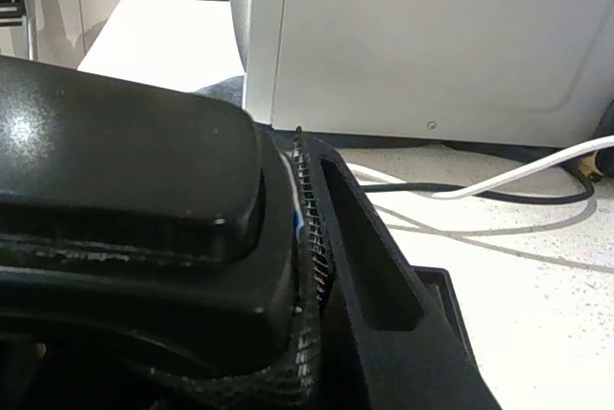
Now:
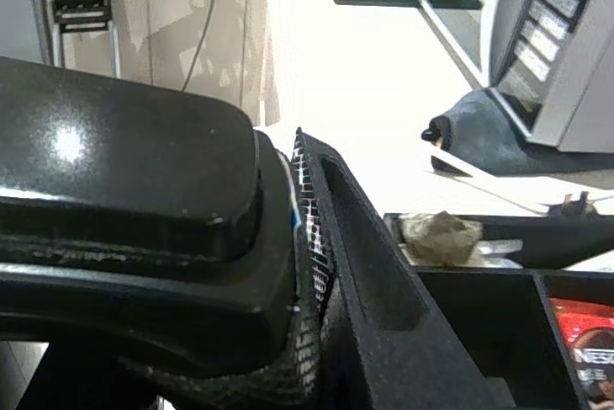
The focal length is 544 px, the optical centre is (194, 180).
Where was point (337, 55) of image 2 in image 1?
[157, 45]
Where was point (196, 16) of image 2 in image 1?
hidden
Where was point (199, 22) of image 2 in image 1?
hidden
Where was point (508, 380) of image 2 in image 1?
hidden
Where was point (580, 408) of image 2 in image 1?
hidden
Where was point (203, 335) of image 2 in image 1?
on the gripper
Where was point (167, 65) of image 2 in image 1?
hidden
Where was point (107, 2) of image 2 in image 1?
out of view
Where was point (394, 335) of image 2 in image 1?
on the gripper
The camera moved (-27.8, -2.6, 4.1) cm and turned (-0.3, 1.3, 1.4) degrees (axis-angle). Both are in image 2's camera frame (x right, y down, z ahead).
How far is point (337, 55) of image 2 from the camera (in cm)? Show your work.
Match in image 1: (157, 45)
Lens distortion: small
With the camera's turn undone = (157, 45) rotated by (0.3, -1.3, -1.4) degrees = (141, 43)
Shift in x = 141 - 337 = -196 px
Pixels from centre = 141 - 194 = -53 px
Depth = (focal length * move right - pixels from centre * move ahead) / shift = (544 * (-27.8) - (-53) * 4.1) / (-196) = (-15123.2 - (-217.3)) / (-196) = -14905.9 / (-196) = 76.1 cm
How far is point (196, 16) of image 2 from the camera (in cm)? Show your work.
Match in image 1: hidden, so can't triangulate
Depth ≈ 162.7 cm
